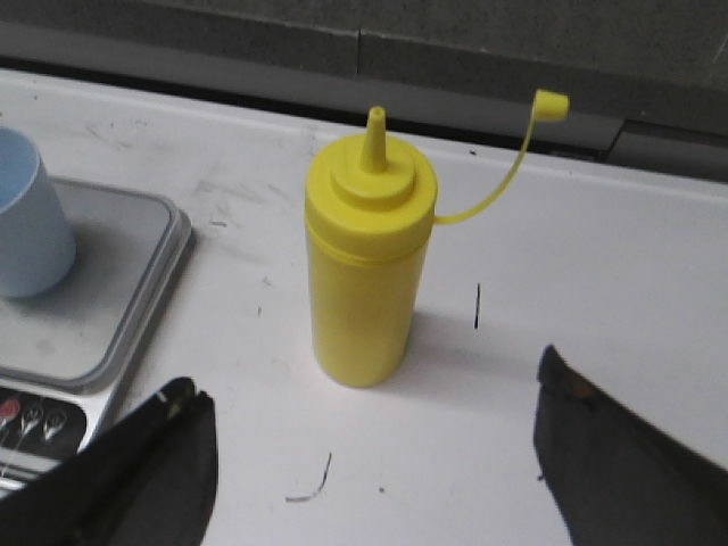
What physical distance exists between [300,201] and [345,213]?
22.4 cm

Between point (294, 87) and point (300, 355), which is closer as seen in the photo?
point (300, 355)

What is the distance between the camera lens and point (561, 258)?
1.438ft

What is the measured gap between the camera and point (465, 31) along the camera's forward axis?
0.439m

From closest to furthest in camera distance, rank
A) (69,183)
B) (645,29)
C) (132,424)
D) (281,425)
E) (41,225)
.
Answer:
(132,424)
(41,225)
(281,425)
(69,183)
(645,29)

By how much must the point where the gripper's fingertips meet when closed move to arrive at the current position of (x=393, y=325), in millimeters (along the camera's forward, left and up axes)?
(196, -15, -5)

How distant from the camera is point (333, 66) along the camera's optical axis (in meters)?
0.452

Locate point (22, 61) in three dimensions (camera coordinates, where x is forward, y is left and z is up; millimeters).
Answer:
(531, 318, 186)

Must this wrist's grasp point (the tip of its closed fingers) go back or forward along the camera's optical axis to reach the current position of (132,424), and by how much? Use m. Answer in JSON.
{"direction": "back", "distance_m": 0.026}

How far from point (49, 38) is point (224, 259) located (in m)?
0.273

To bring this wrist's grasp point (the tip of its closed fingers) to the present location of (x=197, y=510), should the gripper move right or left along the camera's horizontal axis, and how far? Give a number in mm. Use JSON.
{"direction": "left", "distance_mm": 33}

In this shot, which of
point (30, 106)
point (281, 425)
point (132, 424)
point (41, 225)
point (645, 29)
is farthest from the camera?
point (30, 106)

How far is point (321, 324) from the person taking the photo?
0.323 metres

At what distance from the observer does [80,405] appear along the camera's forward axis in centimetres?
33.2

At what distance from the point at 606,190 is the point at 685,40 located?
0.129 meters

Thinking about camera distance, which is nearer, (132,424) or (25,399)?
(132,424)

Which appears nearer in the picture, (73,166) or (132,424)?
(132,424)

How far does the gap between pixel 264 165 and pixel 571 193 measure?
0.859 ft

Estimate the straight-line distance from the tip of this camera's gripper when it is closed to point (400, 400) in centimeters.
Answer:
25.7

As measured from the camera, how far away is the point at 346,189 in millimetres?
236

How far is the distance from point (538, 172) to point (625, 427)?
43.2 cm

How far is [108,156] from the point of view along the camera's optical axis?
47.4cm

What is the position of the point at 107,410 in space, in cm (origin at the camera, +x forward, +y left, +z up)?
(33.7, 15.1, -9.0)

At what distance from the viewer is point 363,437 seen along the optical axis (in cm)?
35.1

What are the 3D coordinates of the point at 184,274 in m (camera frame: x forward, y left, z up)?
(0.412, 0.129, -0.011)

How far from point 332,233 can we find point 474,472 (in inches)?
7.46

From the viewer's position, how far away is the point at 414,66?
1.451 ft
